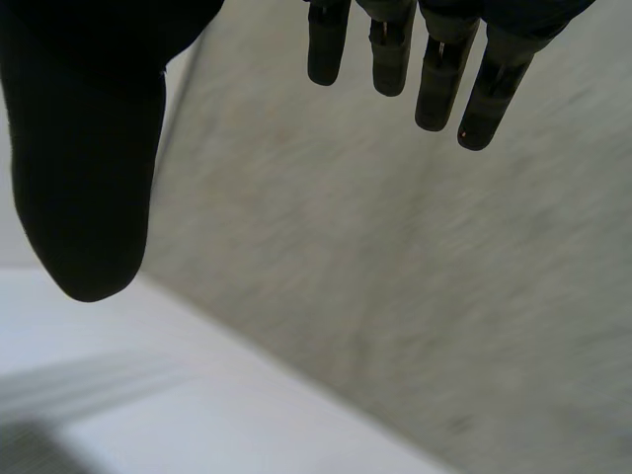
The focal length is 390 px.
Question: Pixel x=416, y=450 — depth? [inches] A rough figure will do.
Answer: 22 in.

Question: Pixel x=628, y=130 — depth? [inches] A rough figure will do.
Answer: 20 in.

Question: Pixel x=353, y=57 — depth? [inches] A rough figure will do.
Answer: 28 in.

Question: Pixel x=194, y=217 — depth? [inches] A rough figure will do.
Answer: 34 in.

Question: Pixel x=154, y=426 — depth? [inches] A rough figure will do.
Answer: 17 in.

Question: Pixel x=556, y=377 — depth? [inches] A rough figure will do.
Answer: 21 in.

